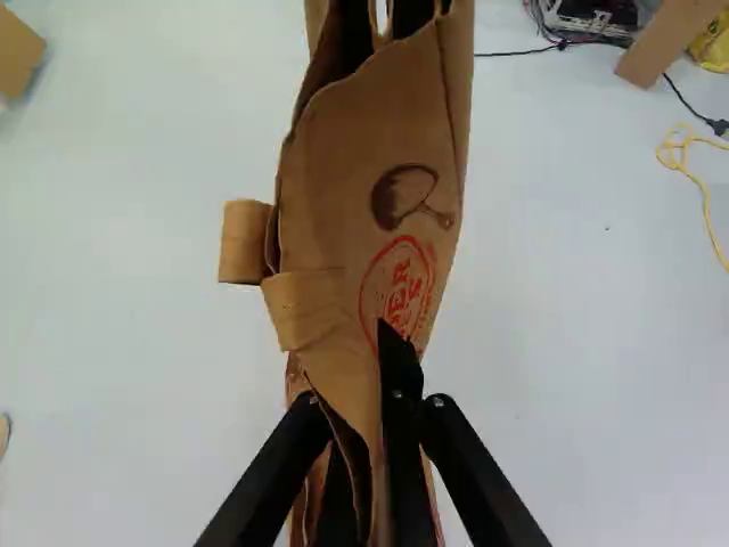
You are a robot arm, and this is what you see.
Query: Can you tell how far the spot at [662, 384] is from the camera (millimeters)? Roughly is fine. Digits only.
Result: 849
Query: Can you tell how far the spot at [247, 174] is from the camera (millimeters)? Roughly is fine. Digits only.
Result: 1058
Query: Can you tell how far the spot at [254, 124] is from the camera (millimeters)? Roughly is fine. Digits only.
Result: 1140
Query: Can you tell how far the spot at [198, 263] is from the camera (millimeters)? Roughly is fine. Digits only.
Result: 932
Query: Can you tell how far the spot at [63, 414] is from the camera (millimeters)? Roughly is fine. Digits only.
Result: 757
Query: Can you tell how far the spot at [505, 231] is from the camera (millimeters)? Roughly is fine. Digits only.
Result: 1012
